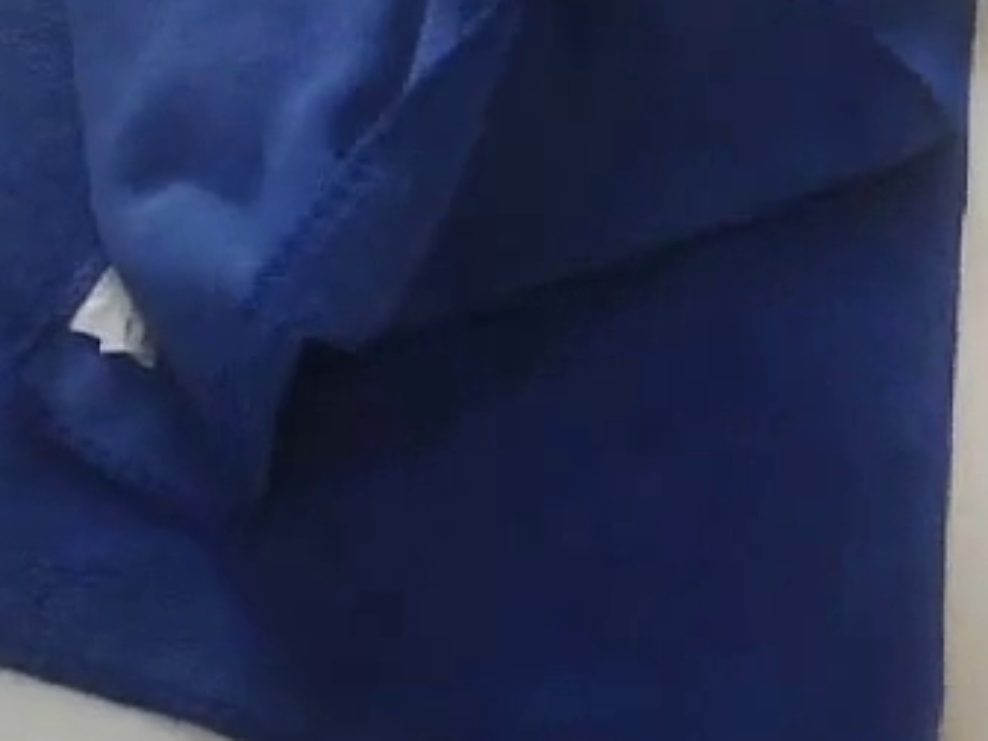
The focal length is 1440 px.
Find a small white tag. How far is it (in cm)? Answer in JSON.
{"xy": [110, 319], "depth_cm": 32.1}
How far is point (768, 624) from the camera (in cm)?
31.1
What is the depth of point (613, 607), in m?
0.307
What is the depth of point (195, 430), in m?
0.312
